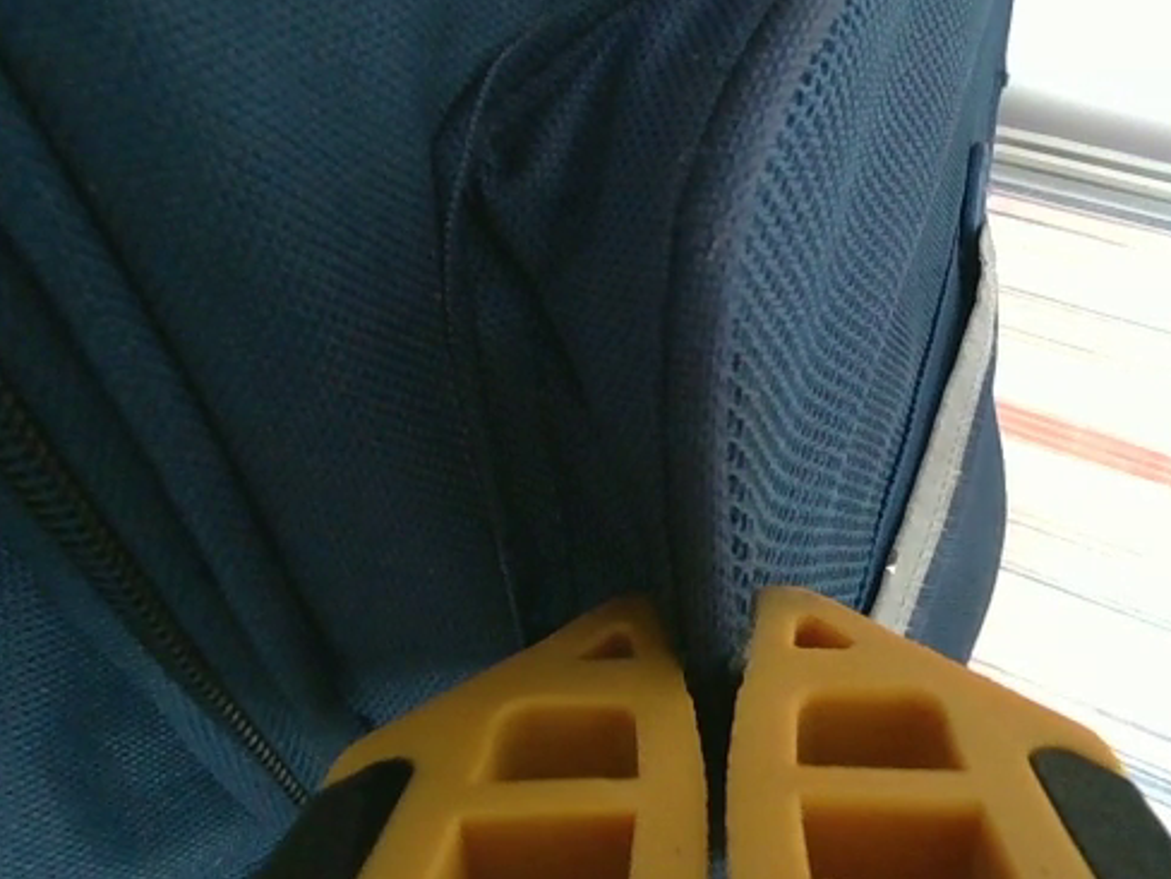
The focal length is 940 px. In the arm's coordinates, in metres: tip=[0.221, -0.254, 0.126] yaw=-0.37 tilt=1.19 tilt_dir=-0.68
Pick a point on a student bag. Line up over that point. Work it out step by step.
Student bag: pixel (305, 212)
Going straight down, the gripper lands at: (542, 574)
Gap right in the picture ≈ 0.004 m
Gap up in the picture ≈ 0.039 m
Picture right, in the arm's axes = (cos(yaw), sin(yaw)) = (cos(-0.37), sin(-0.37)) = (0.932, -0.362)
Picture up, in the arm's axes = (-sin(yaw), cos(yaw)) = (0.362, 0.932)
Move = gap right × picture right + gap up × picture up = 0.004 × (0.932, -0.362) + 0.039 × (0.362, 0.932) = (0.018, 0.035) m
Goal = tip + move = (0.221, -0.254) + (0.018, 0.035) = (0.239, -0.219) m
Distance to move = √(0.018² + 0.035²) = 0.039 m
Already lined up (within 0.02 m)? 0.039 ≥ 0.02, so no
